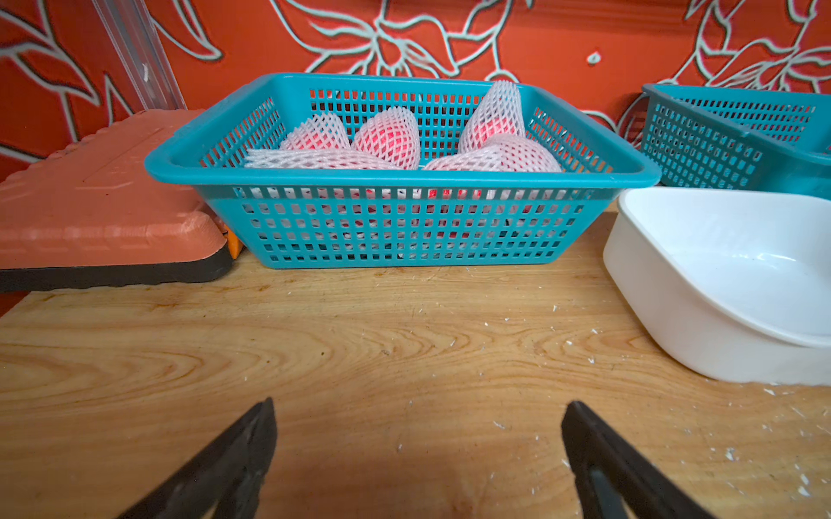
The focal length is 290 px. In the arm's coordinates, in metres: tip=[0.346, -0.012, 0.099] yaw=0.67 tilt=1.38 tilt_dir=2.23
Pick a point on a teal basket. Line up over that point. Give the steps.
Teal basket: pixel (316, 219)
Going straight down, the gripper lands at: (414, 500)
Gap right in the image ≈ -0.074 m
Gap up in the image ≈ 0.137 m
Image right, in the arm's axes = (cos(yaw), sin(yaw)) = (cos(0.67), sin(0.67)) = (0.784, 0.621)
Image up, in the arm's axes = (-sin(yaw), cos(yaw)) = (-0.621, 0.784)
Move = gap right × image right + gap up × image up = -0.074 × (0.784, 0.621) + 0.137 × (-0.621, 0.784) = (-0.143, 0.061) m
Goal = tip + move = (0.346, -0.012) + (-0.143, 0.061) = (0.203, 0.049) m
Length of the move = √((-0.143)² + 0.061²) = 0.155 m
Lined up already (within 0.02 m)? 0.155 ≥ 0.02, so no
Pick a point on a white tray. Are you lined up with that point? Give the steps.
White tray: pixel (716, 260)
Going straight down, the gripper lands at: (414, 500)
Gap right in the image ≈ 0.290 m
Gap up in the image ≈ 0.171 m
Image right, in the arm's axes = (cos(yaw), sin(yaw)) = (cos(0.67), sin(0.67)) = (0.784, 0.621)
Image up, in the arm's axes = (-sin(yaw), cos(yaw)) = (-0.621, 0.784)
Move = gap right × image right + gap up × image up = 0.290 × (0.784, 0.621) + 0.171 × (-0.621, 0.784) = (0.121, 0.314) m
Goal = tip + move = (0.346, -0.012) + (0.121, 0.314) = (0.467, 0.302) m
Length of the move = √(0.121² + 0.314²) = 0.337 m
Lined up (within 0.02 m)? 0.337 ≥ 0.02, so no
